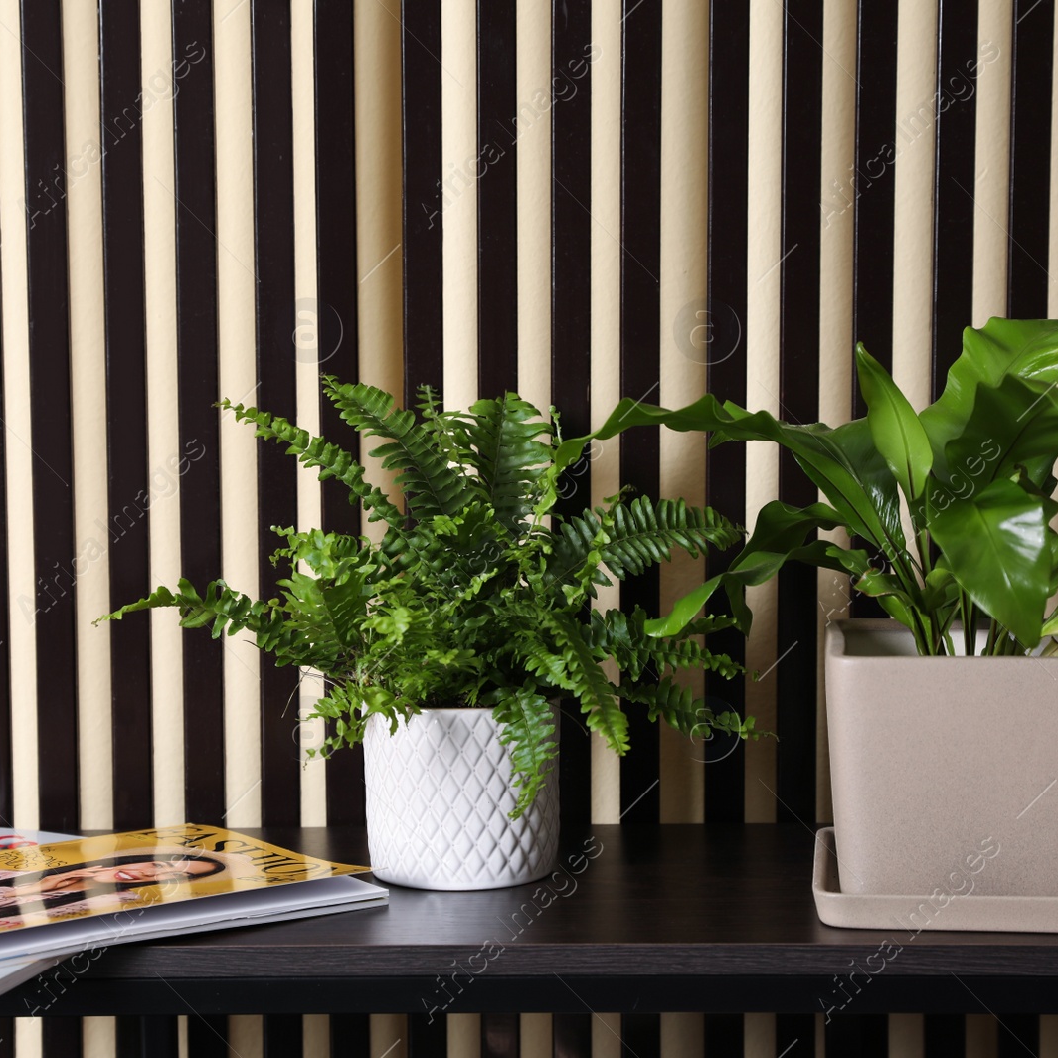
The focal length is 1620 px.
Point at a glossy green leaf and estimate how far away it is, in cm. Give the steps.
Position in the image: (1000, 552)
Edge pixels: (977, 493), (1035, 644)
Apparent size = √((1035 - 977)² + (644 - 493)²) = 162 px
Physical size ≈ 8.3 cm
Depth = focal length × physical size / apparent size = 1620 × 8.3 / 162 = 83.0 cm
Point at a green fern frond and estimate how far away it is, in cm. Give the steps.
Position in the image: (321, 460)
Edge pixels: (222, 400), (402, 517)
Apparent size = √((402 - 222)² + (517 - 400)²) = 215 px
Physical size ≈ 13.5 cm
Depth = focal length × physical size / apparent size = 1620 × 13.5 / 215 = 101.7 cm
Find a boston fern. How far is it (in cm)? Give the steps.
Position in the image: (472, 583)
Edge pixels: (123, 607), (735, 663)
Apparent size = √((735 - 123)² + (663 - 607)²) = 615 px
Physical size ≈ 37.6 cm
Depth = focal length × physical size / apparent size = 1620 × 37.6 / 615 = 99.0 cm
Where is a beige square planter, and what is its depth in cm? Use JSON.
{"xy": [981, 766], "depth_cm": 87.2}
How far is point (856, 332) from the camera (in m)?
1.117
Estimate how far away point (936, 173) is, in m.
1.109
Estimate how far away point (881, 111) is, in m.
1.107
